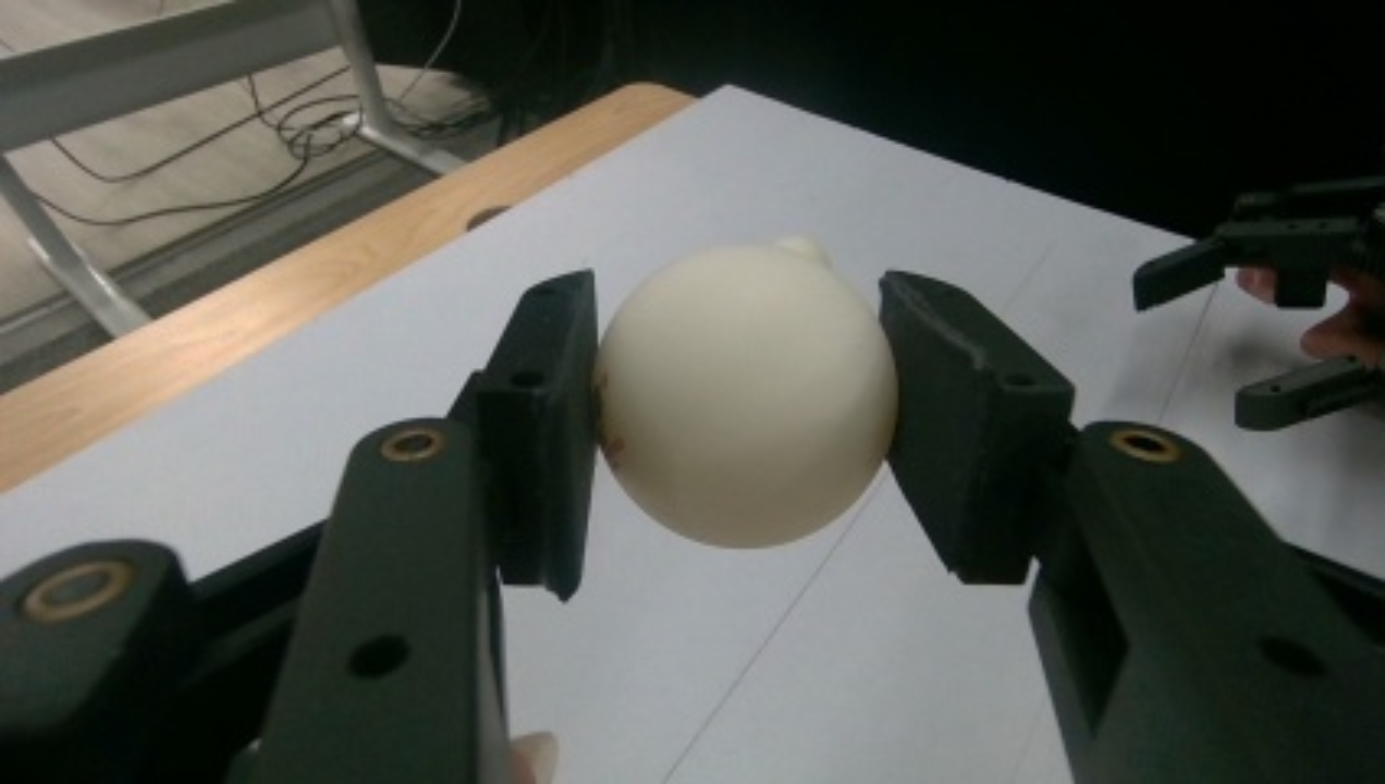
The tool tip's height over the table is 181 millimeters.
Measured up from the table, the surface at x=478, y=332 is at 0 millimeters.
